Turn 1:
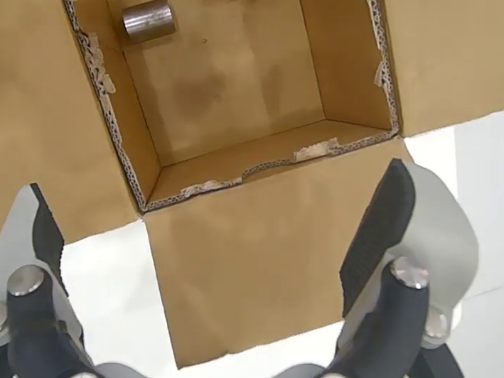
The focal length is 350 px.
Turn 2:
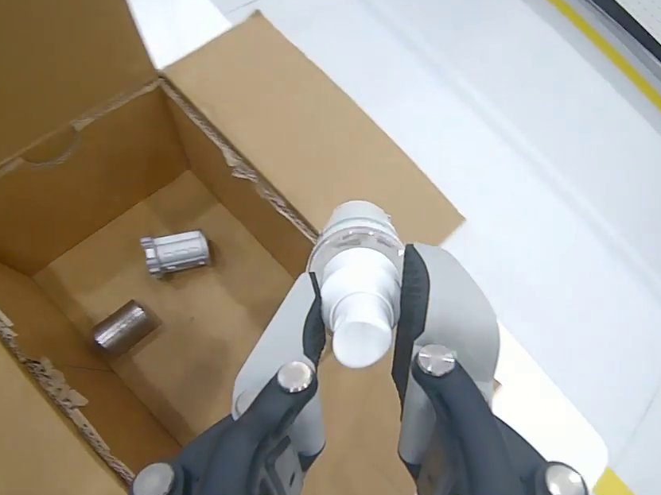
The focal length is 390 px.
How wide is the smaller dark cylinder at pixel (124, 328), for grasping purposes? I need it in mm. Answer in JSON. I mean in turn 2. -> {"answer_mm": 40}
